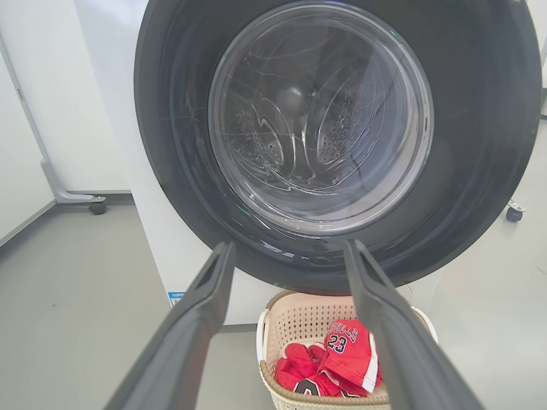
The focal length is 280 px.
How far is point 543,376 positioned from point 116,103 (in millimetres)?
899

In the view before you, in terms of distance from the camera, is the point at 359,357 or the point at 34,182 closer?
the point at 359,357

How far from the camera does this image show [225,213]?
0.457 metres

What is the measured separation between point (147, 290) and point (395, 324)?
2.588 feet

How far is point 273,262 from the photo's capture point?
455 mm

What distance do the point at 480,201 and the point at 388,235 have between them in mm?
126

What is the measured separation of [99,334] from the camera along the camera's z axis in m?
0.633

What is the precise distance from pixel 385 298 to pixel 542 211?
143.0 cm

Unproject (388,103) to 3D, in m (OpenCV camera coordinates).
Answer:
(0.170, -0.148, 0.398)

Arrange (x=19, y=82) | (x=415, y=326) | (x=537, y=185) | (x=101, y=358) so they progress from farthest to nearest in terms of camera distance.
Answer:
(x=537, y=185)
(x=19, y=82)
(x=101, y=358)
(x=415, y=326)

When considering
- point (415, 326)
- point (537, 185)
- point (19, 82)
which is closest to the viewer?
point (415, 326)

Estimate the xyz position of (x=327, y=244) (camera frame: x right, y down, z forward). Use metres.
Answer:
(0.089, 0.065, 0.450)

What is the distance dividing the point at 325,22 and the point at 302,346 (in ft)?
1.700

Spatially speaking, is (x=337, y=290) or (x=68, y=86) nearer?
(x=337, y=290)

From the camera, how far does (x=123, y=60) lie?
37.0 centimetres

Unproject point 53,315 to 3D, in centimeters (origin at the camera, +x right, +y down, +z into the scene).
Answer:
(-52.9, 26.6, 67.9)

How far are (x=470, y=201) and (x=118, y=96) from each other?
1.593 ft

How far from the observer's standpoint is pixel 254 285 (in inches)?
22.21

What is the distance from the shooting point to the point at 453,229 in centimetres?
34.3

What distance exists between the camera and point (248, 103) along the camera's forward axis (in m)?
0.423

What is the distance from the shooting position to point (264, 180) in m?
0.480

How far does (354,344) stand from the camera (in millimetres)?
464

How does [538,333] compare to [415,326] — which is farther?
[538,333]
